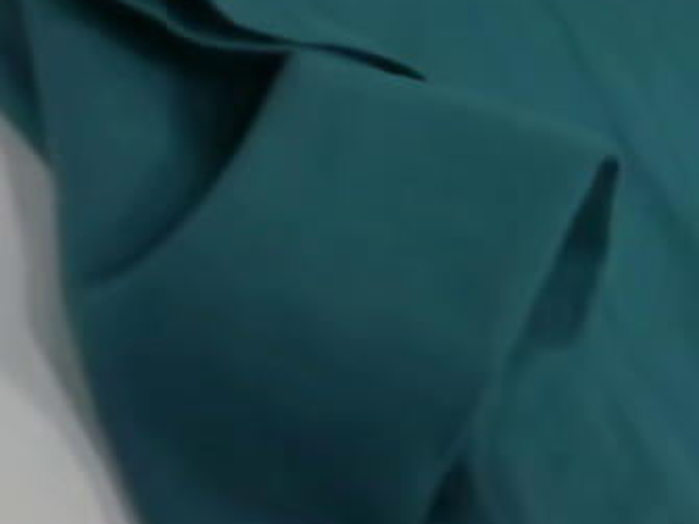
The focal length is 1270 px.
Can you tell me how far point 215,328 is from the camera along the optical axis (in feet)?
0.70

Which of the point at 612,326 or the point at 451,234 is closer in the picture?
the point at 451,234

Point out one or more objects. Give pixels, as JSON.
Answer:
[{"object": "shirt", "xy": [601, 195]}]

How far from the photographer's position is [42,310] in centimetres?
21.9

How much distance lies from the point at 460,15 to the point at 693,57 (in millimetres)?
90

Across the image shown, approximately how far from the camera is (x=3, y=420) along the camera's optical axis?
8.07 inches

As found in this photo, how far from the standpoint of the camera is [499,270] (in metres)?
0.22

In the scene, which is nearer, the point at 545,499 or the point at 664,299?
the point at 545,499

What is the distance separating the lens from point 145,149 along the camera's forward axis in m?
0.23

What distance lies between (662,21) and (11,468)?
0.25 meters

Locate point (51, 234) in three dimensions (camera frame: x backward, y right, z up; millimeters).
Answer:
(-229, -53, 5)

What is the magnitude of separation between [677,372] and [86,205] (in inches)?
5.55

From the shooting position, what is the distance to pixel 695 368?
0.29 meters

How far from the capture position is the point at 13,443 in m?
0.20

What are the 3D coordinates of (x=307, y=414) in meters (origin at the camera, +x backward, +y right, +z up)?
(-0.211, -0.007, -0.025)

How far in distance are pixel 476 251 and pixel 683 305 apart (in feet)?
0.33

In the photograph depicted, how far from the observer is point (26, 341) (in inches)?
8.43
